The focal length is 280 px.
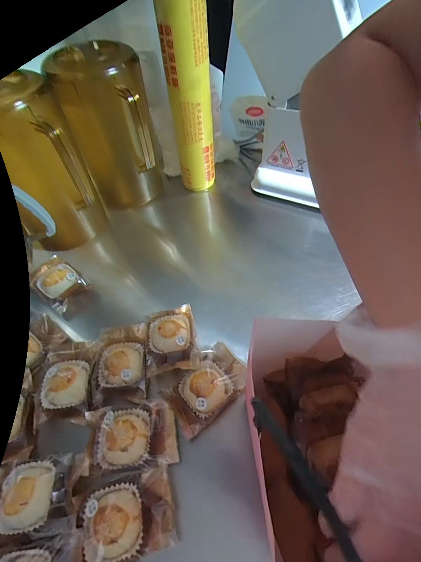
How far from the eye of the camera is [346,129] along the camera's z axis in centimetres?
19.4

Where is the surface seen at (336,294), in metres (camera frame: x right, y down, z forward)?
(0.232, 0.025, 0.507)

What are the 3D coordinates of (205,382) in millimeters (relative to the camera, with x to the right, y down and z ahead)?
(-7, 140, 380)

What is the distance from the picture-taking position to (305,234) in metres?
0.80

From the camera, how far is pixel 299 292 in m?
0.51

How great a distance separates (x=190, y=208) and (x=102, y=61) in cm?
37.0

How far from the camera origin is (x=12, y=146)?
1.670 feet

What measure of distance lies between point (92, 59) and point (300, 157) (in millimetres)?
454

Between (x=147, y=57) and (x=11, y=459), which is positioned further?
(x=147, y=57)

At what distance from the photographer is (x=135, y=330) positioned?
0.46m

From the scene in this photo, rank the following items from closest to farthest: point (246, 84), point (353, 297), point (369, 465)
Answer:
point (369, 465)
point (353, 297)
point (246, 84)

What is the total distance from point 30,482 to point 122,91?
0.60 m

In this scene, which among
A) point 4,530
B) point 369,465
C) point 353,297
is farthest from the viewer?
point 353,297

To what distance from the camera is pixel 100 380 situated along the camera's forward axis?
1.340 feet

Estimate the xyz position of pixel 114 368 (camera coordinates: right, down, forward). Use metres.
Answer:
(-0.140, 0.127, 0.402)

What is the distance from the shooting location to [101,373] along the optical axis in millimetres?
413

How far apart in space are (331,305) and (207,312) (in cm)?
53.6

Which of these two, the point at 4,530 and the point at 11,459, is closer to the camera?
the point at 4,530

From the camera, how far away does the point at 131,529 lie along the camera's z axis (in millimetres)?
300

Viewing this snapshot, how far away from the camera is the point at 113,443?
345 millimetres

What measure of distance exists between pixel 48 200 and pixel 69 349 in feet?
1.25

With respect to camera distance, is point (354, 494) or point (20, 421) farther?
point (20, 421)

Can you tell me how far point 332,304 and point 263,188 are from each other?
0.35 m
